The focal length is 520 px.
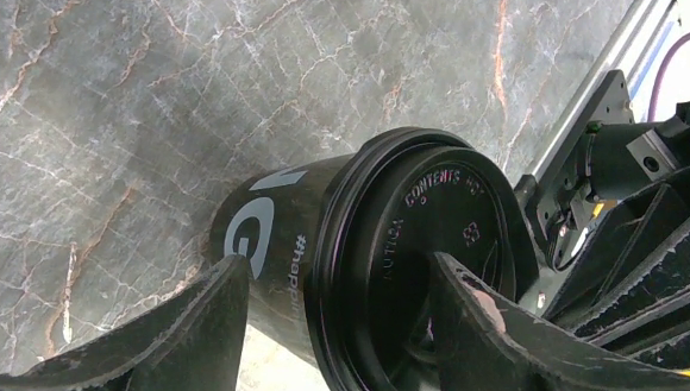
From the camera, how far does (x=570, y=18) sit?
0.42 metres

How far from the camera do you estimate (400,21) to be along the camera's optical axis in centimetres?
28.1

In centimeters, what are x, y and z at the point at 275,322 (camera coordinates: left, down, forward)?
(2.1, 3.8, 15.3)

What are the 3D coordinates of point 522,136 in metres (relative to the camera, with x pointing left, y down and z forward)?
(-0.129, -0.043, 0.373)

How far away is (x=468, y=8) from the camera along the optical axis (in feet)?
1.06

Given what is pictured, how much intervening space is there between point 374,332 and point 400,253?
0.02 meters

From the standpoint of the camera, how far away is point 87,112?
177 millimetres

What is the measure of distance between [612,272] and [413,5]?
19.5 cm

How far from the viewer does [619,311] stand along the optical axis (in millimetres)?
130

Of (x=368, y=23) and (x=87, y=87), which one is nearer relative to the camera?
(x=87, y=87)

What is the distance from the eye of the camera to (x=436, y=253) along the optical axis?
14.2 cm

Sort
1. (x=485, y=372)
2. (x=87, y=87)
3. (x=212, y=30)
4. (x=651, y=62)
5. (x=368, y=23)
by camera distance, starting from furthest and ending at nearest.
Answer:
1. (x=651, y=62)
2. (x=368, y=23)
3. (x=212, y=30)
4. (x=87, y=87)
5. (x=485, y=372)

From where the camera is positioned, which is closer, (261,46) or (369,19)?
(261,46)

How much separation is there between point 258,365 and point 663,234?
0.545 ft

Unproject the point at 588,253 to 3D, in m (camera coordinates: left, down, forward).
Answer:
(-0.079, 0.019, 0.167)

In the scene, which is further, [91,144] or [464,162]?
[91,144]

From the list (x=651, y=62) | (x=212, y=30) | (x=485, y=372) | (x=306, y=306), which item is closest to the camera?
(x=485, y=372)

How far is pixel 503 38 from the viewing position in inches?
13.85

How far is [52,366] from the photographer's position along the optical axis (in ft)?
0.25

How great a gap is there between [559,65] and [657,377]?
39.1 cm

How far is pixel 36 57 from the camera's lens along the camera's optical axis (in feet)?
0.54

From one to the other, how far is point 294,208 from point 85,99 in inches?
3.43

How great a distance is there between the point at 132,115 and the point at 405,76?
0.15m
